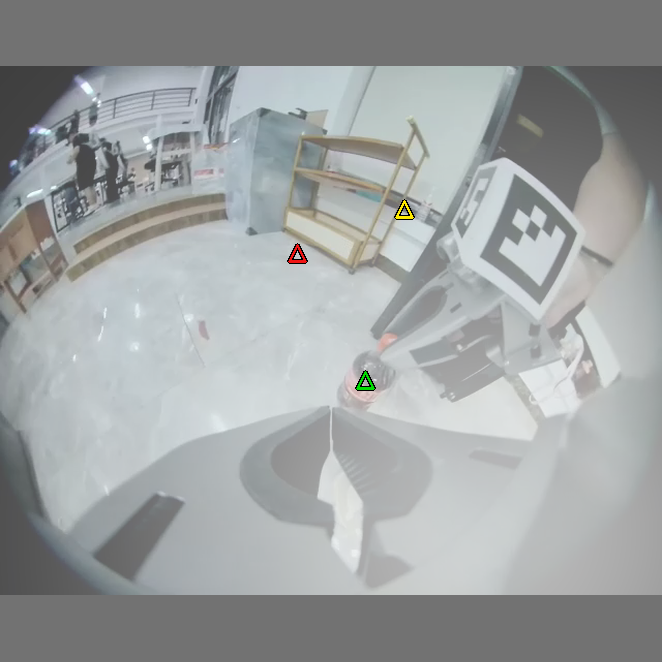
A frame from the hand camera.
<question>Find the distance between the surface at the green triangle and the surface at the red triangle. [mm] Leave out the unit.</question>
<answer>903</answer>
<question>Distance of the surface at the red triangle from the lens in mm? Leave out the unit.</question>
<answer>885</answer>
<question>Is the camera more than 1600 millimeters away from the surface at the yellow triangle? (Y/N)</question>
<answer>N.</answer>
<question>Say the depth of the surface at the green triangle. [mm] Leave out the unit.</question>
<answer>200</answer>
